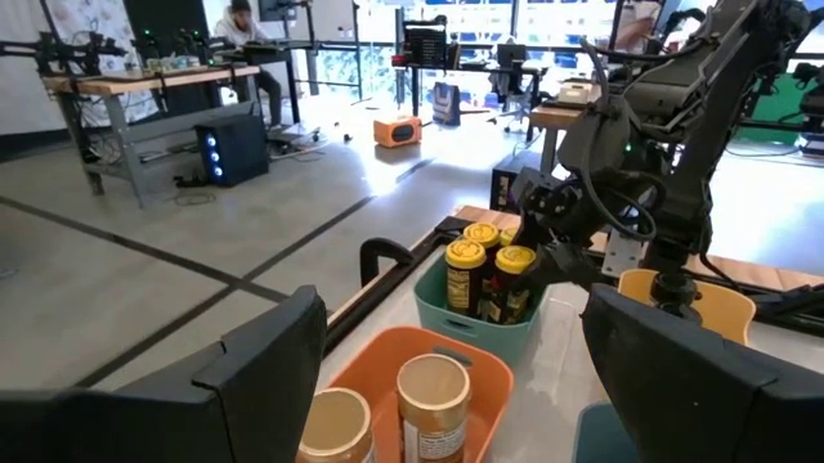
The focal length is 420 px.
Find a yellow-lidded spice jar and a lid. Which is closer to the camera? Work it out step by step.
Yellow-lidded spice jar: at (433, 378), depth ≈ 33.8 cm
Lid: at (465, 251), depth ≈ 52.0 cm
Compare the depths: 33.8 < 52.0
Answer: yellow-lidded spice jar
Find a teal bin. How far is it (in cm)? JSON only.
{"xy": [502, 340], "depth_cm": 45.4}
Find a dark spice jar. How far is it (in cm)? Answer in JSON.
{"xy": [507, 304], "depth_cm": 52.5}
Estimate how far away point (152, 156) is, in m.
3.536
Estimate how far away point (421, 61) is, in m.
3.963
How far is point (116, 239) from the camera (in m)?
2.581
